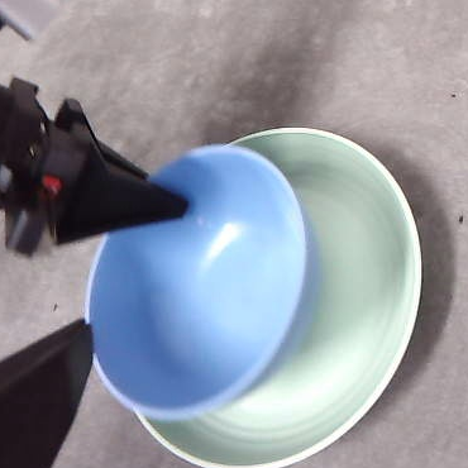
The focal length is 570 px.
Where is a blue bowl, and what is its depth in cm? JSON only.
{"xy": [197, 296], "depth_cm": 34.4}
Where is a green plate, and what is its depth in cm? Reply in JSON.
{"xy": [333, 378], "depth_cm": 31.0}
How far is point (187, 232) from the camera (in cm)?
34.6
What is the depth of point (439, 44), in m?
0.371
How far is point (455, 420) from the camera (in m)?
0.276
